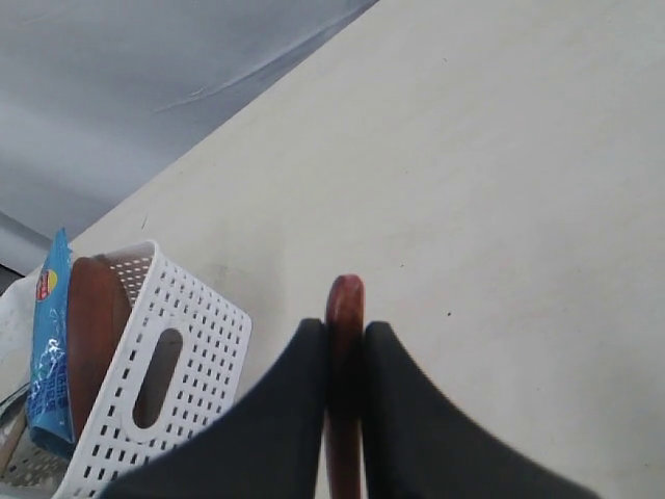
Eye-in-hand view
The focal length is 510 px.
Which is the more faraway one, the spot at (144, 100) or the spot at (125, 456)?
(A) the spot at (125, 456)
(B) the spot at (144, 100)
(B)
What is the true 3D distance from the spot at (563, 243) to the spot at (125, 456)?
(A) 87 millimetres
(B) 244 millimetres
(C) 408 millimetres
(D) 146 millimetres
(B)
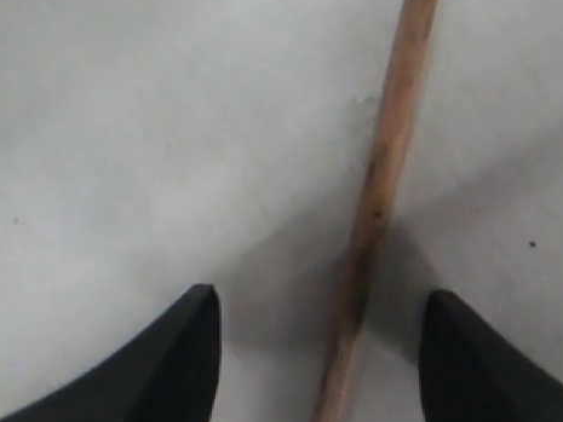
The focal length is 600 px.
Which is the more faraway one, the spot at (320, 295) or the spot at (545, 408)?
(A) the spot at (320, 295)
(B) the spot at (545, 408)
(A)
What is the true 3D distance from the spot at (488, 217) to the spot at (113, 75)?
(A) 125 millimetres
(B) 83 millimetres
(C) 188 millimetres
(B)
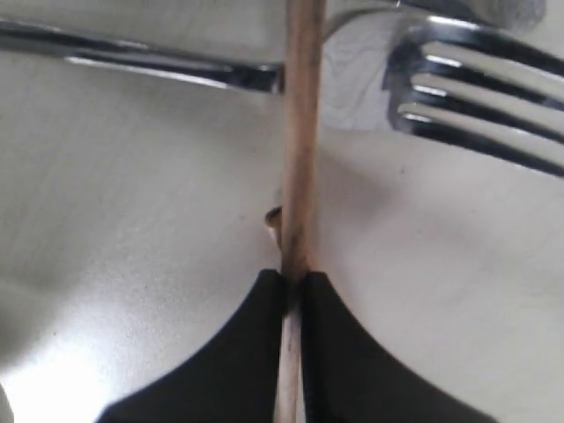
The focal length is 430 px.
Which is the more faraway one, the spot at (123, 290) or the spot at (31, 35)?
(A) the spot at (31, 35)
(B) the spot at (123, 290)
(B)
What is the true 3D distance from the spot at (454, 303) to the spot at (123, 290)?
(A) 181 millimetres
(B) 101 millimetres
(B)
